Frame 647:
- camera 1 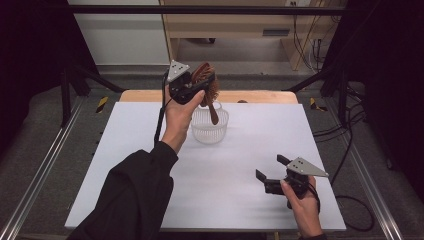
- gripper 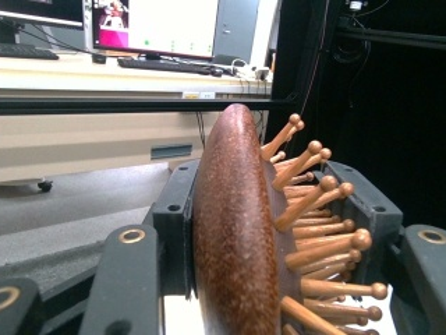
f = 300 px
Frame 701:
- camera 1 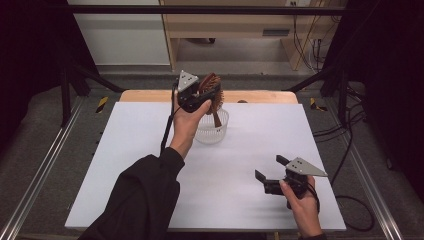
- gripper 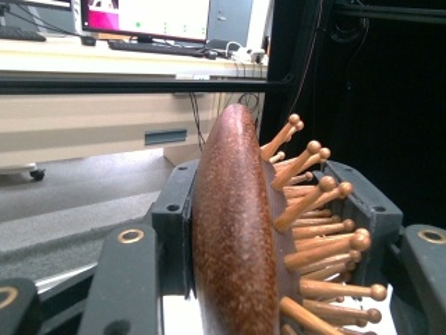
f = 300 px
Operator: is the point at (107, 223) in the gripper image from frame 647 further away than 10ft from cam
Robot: Nope.
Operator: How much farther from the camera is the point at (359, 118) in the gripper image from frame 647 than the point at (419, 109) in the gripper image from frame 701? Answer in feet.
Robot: 0.8ft.
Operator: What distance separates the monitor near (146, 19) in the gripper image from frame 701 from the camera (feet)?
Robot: Around 4.9ft.
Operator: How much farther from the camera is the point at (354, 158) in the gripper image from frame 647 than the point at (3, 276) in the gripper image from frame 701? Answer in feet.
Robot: 0.9ft.
